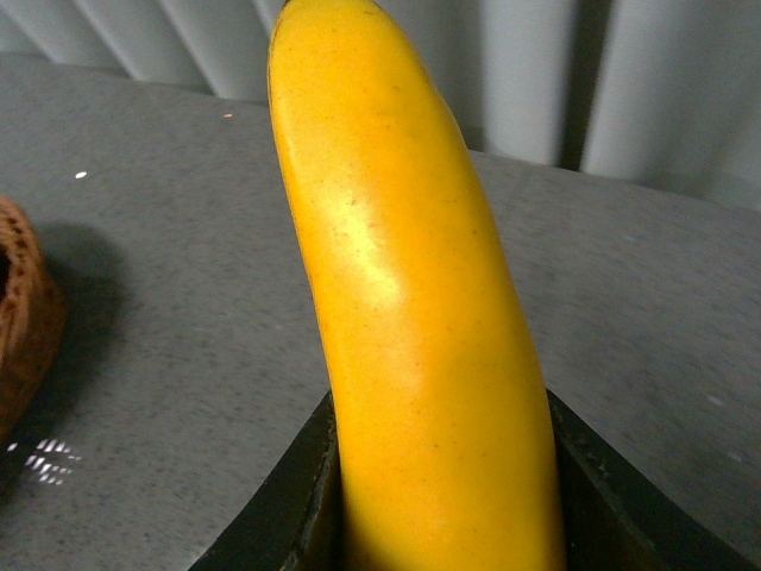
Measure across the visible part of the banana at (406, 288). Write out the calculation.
Real size ≈ 3.2 cm
Opposite edges: (315, 304), (508, 271)
Size in the image = √((508 − 315)² + (304 − 271)²) = 196 px
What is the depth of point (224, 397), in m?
0.310
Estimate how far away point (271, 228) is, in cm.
37.5
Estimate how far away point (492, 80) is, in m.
0.340
